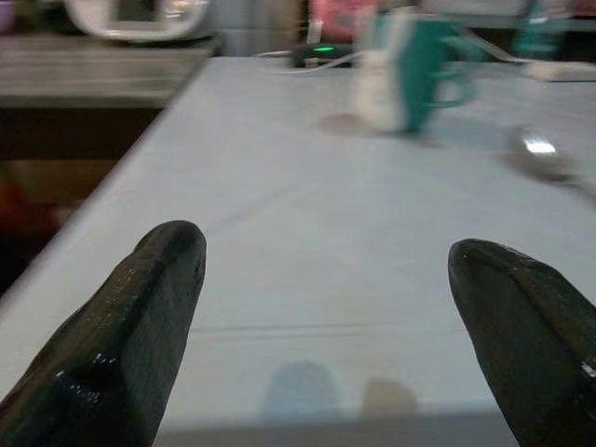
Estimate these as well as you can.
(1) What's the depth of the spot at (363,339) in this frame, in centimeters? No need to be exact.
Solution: 14 centimeters.
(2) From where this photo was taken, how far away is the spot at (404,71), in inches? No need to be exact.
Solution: 12 inches.
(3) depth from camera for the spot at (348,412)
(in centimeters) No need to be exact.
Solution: 12 centimeters.
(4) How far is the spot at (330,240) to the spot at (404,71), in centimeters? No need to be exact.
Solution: 18 centimeters.
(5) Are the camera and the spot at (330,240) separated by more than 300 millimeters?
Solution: Nope.
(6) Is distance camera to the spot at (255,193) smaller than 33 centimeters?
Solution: Yep.
